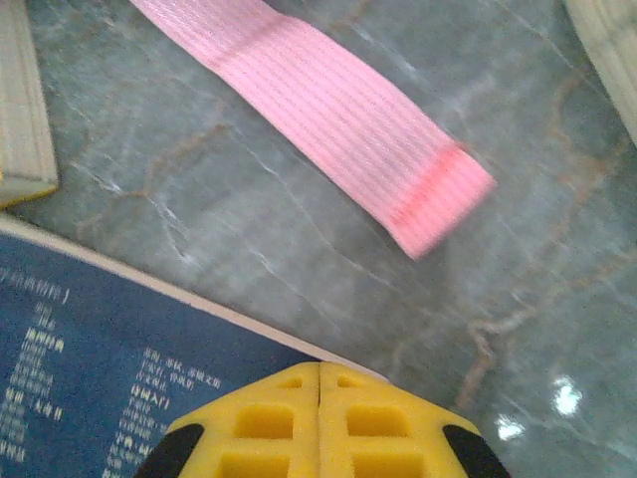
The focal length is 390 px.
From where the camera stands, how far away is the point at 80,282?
10.3 centimetres

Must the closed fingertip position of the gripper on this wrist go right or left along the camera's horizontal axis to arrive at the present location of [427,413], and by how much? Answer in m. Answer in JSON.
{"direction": "right", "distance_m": 0.018}

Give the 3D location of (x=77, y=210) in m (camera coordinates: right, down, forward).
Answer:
(-0.074, -0.008, 0.116)

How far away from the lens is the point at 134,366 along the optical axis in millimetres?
101

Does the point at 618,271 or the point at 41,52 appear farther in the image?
the point at 41,52

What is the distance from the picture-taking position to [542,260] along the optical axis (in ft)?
0.308

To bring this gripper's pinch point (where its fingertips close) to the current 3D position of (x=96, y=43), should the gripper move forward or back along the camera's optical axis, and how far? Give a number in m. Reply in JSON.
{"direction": "forward", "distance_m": 0.023}

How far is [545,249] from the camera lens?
9.4 centimetres

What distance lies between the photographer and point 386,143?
0.090 m

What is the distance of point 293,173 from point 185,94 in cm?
4.0

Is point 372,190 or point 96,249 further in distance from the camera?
point 96,249

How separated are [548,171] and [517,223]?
0.048ft

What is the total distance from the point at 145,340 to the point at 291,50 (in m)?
0.083

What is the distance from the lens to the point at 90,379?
0.102 m

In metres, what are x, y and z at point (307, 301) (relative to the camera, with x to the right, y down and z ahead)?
(-0.004, 0.017, 0.103)

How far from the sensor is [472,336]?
9.6 centimetres

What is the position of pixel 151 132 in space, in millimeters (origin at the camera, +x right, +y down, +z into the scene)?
(-50, -30, 112)

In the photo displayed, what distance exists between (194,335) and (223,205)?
35mm

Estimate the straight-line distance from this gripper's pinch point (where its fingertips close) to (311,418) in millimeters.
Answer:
28

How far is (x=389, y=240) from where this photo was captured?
3.94 inches

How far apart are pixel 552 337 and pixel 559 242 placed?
0.023 metres

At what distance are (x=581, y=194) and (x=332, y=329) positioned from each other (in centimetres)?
6.9

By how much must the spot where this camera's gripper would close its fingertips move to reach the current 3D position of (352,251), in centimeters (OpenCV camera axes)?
(0.8, -3.1, 0.8)

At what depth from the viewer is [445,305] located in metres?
0.097

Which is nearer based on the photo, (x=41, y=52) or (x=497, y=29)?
(x=497, y=29)
